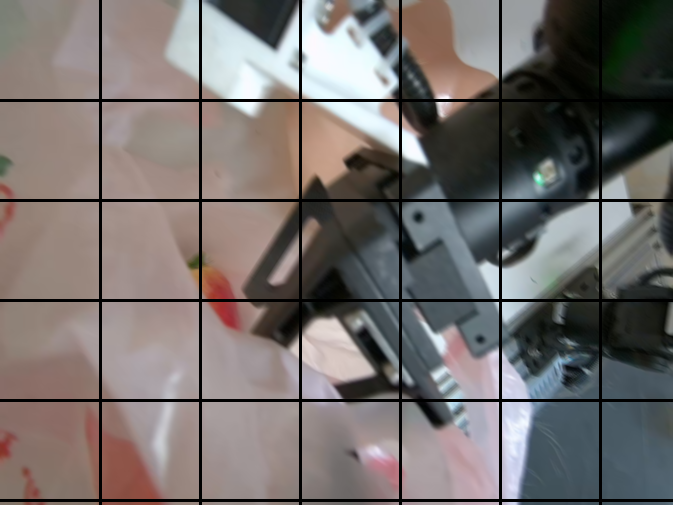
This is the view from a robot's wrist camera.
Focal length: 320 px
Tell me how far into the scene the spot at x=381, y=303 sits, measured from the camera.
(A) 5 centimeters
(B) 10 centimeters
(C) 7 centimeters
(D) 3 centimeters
B
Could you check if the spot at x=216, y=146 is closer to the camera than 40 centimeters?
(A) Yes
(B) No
A
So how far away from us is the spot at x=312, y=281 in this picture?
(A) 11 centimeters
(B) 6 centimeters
A
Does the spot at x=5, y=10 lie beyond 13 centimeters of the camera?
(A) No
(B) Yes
B
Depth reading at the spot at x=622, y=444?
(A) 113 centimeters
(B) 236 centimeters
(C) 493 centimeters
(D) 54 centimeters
D
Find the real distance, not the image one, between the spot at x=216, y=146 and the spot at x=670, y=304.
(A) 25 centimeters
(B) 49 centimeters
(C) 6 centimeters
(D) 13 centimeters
B
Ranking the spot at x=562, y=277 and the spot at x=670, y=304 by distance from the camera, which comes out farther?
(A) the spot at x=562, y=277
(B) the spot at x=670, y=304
A
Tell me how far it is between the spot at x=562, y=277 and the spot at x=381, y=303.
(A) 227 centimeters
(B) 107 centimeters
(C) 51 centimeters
C
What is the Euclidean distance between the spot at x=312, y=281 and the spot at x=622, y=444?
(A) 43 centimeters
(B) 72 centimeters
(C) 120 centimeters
B
